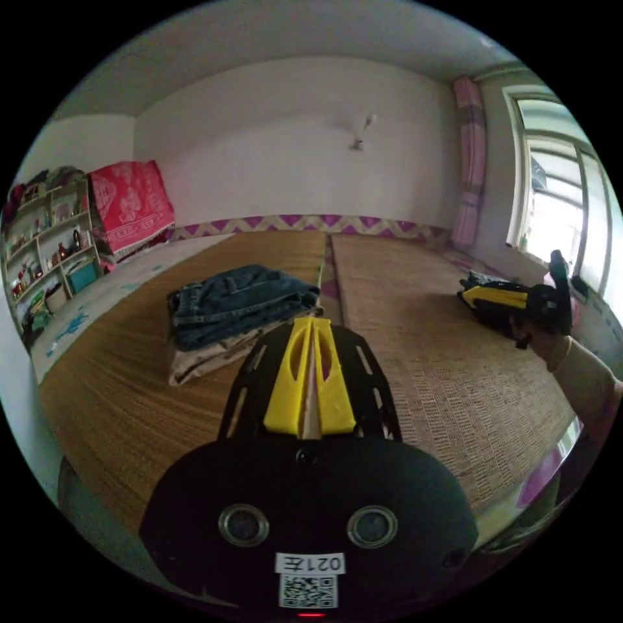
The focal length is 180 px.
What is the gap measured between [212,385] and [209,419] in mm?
89

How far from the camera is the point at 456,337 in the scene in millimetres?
545

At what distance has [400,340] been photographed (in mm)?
543

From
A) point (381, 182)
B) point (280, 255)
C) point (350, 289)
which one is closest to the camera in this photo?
point (350, 289)

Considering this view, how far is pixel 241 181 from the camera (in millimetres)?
1706

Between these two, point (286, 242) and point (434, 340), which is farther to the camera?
point (286, 242)

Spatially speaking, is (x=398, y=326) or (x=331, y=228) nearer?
(x=398, y=326)

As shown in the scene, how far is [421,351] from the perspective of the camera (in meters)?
0.501

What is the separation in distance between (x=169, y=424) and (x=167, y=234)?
2778mm

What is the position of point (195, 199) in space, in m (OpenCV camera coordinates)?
(-1.562, -1.517, 1.783)

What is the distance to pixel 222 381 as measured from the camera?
384 mm

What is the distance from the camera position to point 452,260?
143.5cm

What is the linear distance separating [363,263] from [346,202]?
1232mm

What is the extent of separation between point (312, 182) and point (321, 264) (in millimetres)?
1391

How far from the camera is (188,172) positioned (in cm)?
156.8

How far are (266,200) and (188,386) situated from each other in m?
2.150

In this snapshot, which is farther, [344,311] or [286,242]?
[286,242]

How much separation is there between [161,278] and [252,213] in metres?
1.426

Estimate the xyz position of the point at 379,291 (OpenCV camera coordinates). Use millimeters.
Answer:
(292, -115, 811)

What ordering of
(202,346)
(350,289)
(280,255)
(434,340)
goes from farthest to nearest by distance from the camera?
(280,255) > (350,289) > (434,340) > (202,346)

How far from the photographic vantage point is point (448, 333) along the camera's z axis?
0.568 metres

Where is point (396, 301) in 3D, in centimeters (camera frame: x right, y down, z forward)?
(34.5, -6.5, 74.3)

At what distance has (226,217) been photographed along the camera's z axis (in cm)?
193.5
